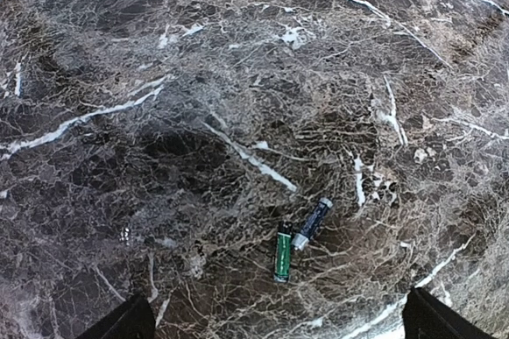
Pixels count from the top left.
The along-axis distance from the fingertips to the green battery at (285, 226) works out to 4.3 in.
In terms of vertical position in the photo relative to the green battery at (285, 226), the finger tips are further down.
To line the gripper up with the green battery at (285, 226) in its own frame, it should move 0.2 in right and 1.9 in down.
